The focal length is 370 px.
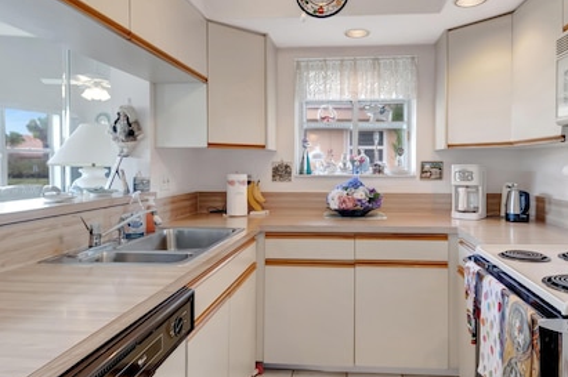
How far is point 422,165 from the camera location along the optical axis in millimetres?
2648

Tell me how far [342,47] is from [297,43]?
13.5 inches

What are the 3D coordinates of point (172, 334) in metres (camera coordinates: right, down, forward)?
(-0.32, 0.42, 1.17)

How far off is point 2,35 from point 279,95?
2.87 m

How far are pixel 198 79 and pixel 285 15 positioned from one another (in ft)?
2.10

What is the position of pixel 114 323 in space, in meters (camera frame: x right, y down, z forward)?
(-0.37, 0.30, 0.90)

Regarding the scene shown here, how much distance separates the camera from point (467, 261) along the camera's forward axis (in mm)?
1667

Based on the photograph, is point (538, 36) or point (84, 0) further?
point (538, 36)

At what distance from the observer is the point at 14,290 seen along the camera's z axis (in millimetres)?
1138

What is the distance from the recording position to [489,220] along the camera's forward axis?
7.43 feet

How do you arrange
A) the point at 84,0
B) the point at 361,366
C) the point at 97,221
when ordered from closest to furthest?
the point at 84,0 < the point at 97,221 < the point at 361,366

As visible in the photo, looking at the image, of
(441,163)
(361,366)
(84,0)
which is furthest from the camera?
(441,163)

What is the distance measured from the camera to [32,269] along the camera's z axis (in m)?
1.37

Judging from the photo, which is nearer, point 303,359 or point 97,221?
point 97,221

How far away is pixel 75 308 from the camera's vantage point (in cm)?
98

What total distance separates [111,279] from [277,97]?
1.90 metres

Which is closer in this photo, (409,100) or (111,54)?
(111,54)

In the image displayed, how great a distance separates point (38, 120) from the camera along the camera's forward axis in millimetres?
4132

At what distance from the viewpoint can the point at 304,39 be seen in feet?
8.13

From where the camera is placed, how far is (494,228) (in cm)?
197

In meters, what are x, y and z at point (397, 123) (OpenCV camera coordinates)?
(0.90, -0.52, 2.76)

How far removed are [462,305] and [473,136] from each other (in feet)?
3.28

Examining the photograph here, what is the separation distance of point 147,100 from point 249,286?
1.27m
